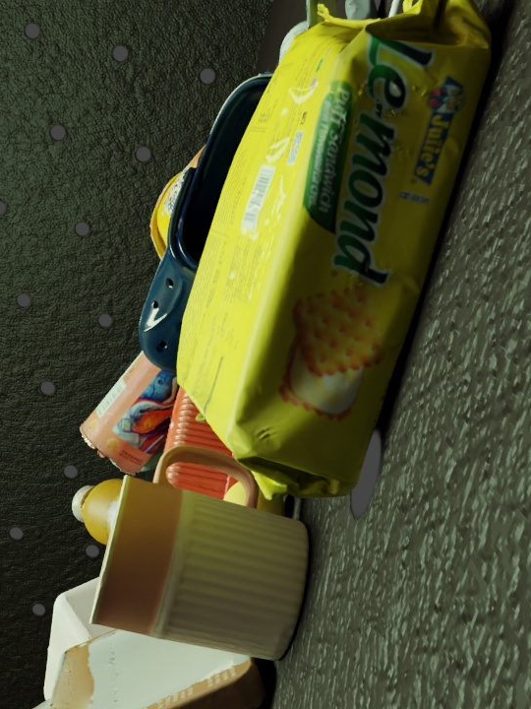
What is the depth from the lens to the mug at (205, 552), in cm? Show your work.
Edges: (90, 533), (308, 534)
Actual span across the view ~ 12.4 cm
Span in pixels = sqrt((308 - 90)**2 + (534 - 533)**2) = 218 px
Focal length ~ 900 px
Distance = focal length * actual span / span in pixels = 900 * 12.4 / 218 = 51.2 cm
